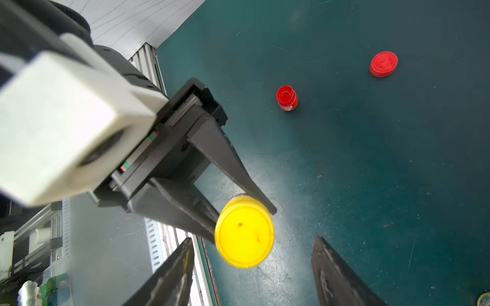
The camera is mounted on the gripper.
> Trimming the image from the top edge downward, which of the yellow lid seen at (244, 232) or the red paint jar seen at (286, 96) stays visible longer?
The yellow lid
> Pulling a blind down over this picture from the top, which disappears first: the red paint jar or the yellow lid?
The red paint jar
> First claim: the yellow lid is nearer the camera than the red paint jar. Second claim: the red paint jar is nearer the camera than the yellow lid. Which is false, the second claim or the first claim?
The second claim
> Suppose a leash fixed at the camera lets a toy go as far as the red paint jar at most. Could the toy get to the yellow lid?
Yes
